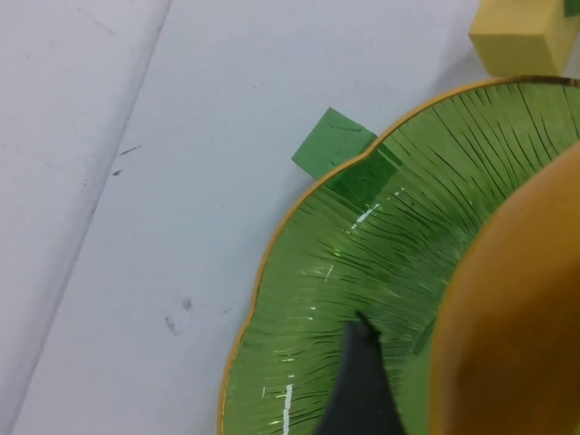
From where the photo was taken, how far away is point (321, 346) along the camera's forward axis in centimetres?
25.6

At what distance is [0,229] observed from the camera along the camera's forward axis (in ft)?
1.252

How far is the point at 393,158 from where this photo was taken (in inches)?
10.01

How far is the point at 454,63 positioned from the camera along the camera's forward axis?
1.011 ft

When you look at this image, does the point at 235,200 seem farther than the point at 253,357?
Yes

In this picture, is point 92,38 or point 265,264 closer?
point 265,264

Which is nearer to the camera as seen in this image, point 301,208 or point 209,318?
point 301,208

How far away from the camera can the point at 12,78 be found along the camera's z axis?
0.376 metres

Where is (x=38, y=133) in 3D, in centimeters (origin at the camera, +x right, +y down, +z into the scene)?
(-18.2, -6.1, 39.5)

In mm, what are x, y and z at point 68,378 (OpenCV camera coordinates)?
(-151, 110, 369)

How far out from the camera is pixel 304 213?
265 millimetres

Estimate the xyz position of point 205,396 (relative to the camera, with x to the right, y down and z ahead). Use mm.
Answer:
(-47, 98, 298)

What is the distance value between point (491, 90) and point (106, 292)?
11.28 inches

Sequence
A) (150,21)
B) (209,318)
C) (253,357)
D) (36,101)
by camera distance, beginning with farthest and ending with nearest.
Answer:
(150,21) → (36,101) → (209,318) → (253,357)

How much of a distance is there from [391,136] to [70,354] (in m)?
0.274

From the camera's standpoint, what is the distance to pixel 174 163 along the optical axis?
404 mm

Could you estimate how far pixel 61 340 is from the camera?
39.0 cm

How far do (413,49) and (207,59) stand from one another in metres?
0.177

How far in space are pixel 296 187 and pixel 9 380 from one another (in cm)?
26.0

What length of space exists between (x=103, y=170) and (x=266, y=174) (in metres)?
0.164

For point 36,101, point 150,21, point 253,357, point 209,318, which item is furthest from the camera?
point 150,21

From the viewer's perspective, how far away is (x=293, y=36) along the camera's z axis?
0.399 meters

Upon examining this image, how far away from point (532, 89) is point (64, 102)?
1.082ft
